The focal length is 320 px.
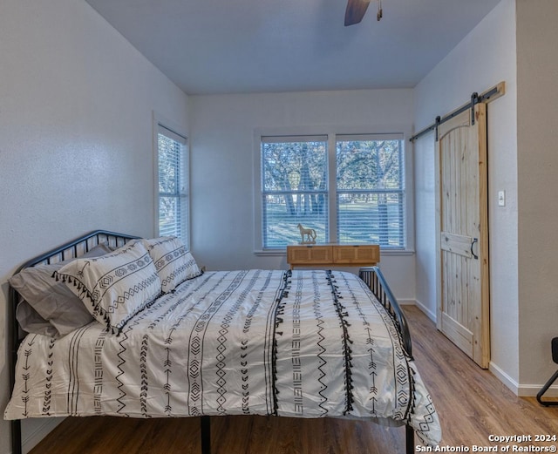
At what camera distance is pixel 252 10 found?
2.39 metres

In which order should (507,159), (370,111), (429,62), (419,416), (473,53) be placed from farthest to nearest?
(370,111) → (429,62) → (473,53) → (507,159) → (419,416)

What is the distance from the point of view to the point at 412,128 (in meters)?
4.11

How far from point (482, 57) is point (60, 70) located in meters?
3.10

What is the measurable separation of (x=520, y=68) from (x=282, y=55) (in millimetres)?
1944

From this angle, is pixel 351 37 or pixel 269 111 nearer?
pixel 351 37

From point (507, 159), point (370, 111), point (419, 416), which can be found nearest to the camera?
point (419, 416)

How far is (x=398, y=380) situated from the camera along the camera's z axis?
1.47 m

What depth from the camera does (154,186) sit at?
10.8ft

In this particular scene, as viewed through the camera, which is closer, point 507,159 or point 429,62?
point 507,159

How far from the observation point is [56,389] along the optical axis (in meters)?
1.57

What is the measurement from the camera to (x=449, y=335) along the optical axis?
307 centimetres

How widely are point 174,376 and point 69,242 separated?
1188 mm

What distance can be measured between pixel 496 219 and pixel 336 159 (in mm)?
2179

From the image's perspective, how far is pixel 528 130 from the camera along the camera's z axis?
2.16 m

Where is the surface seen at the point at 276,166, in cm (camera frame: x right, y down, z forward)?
(-3, -82, 429)

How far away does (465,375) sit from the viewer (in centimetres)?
245

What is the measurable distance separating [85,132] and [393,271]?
3.67 meters

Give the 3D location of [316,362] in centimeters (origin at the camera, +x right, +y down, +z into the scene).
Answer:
(18, 65, 152)

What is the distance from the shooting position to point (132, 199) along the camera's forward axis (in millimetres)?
2879

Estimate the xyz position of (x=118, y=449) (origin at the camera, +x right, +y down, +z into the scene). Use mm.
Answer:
(-881, 1218, 1746)

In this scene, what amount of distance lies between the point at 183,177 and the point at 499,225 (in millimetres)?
3419

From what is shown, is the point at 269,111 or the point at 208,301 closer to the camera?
the point at 208,301
